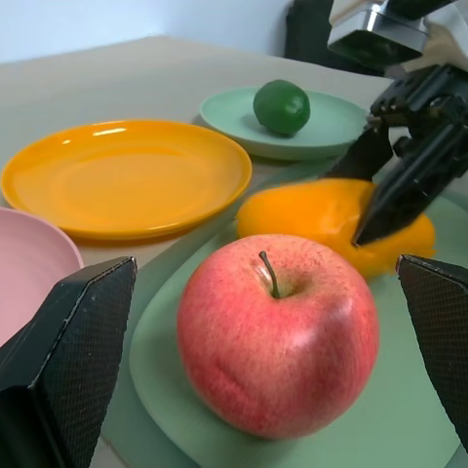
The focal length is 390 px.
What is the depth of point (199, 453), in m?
0.142
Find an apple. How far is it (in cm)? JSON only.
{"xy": [279, 333], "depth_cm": 11.6}
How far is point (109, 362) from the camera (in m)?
0.083
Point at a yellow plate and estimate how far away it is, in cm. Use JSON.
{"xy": [126, 179], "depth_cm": 31.7}
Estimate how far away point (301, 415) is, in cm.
11.8
